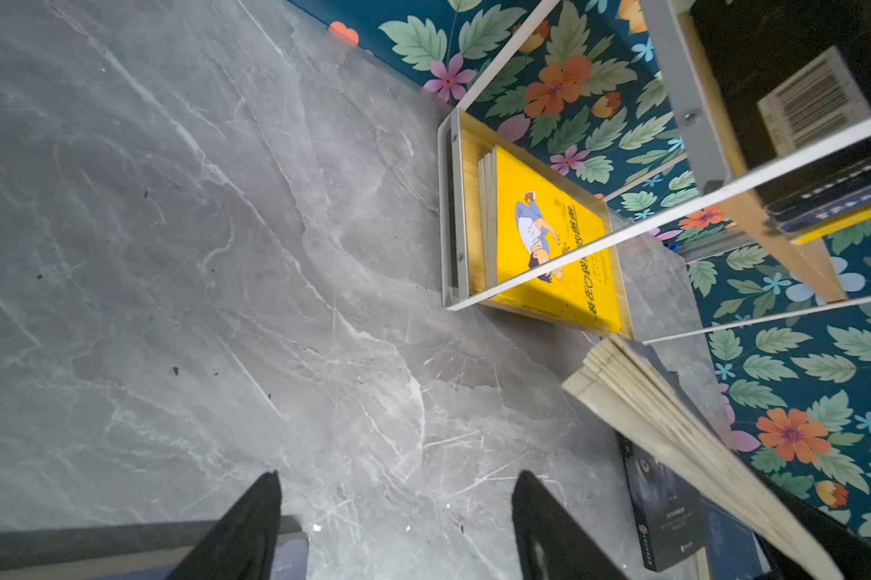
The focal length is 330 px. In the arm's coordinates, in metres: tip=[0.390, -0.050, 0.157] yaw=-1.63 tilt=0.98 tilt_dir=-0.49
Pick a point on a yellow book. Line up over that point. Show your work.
Yellow book: at (536, 224)
Spot straight below the gripper: (273, 472)
Offset right in the image ≈ 0.220 m
Offset up in the image ≈ 0.210 m
Image right, in the arm's axes = (cos(yaw), sin(yaw)) = (cos(-1.63), sin(-1.63)) = (-0.059, -0.998)
Image up, in the arm's axes = (-sin(yaw), cos(yaw)) = (0.998, -0.059)
Move = offset right × image right + offset up × image up = 0.220 × (-0.059, -0.998) + 0.210 × (0.998, -0.059) = (0.197, -0.232) m
New position = tip + move = (0.390, -0.050) + (0.197, -0.232) = (0.587, -0.282) m
Length of the move = √(0.197² + (-0.232)²) = 0.304 m
Lined up before moving (within 0.02 m)? 0.304 ≥ 0.02, so no
